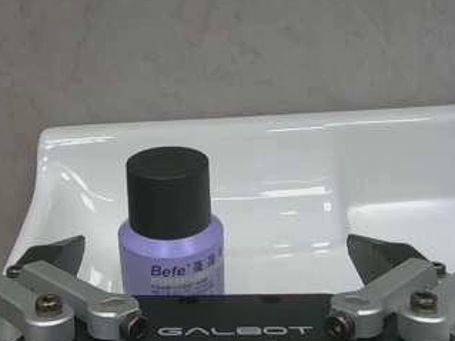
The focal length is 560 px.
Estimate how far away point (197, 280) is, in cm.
22.3
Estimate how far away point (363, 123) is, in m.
0.415
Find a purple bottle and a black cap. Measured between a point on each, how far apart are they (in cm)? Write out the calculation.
Purple bottle: at (171, 237), depth ≈ 22.0 cm
Black cap: at (167, 177), depth ≈ 21.9 cm
Offset in the image plane ≈ 2.4 cm
Depth offset = 22.0 − 21.9 = 0.1 cm
Total distance = √(offset in the image plane² + depth offset²) = √(2.4² + 0.1²) = 2.4 cm
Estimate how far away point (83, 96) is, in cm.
41.8
